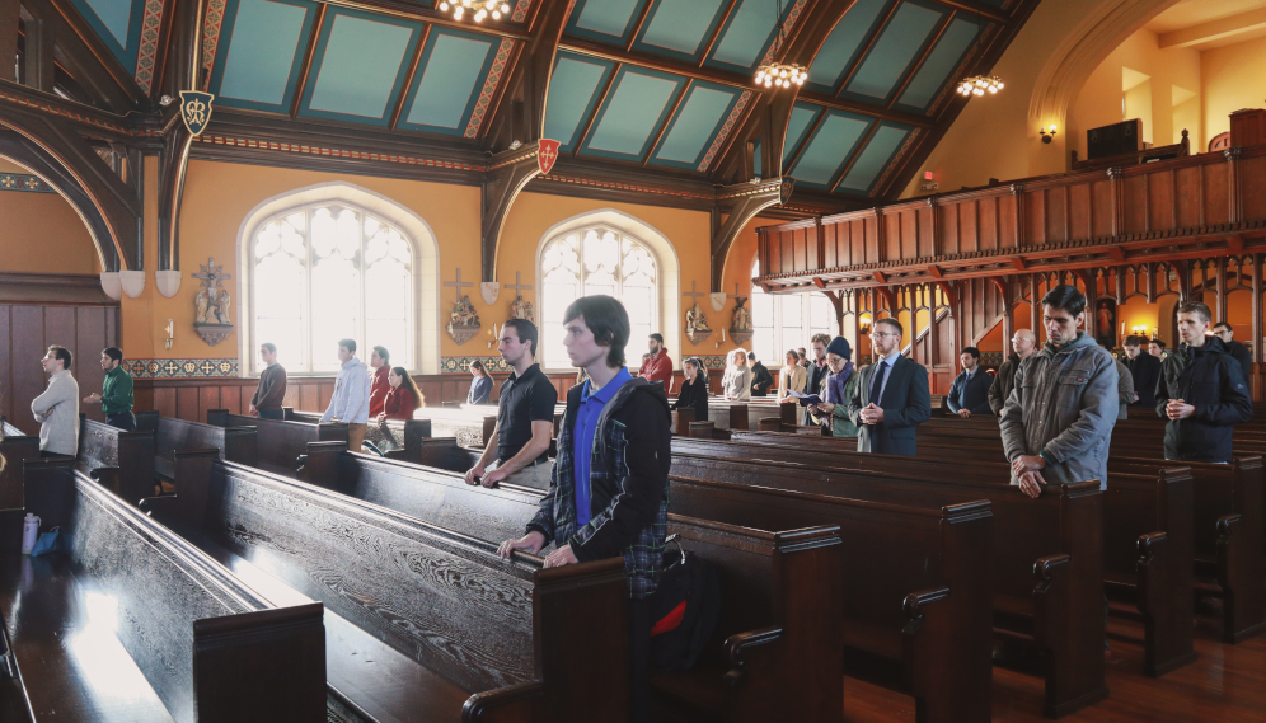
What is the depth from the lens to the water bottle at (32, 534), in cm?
410.5
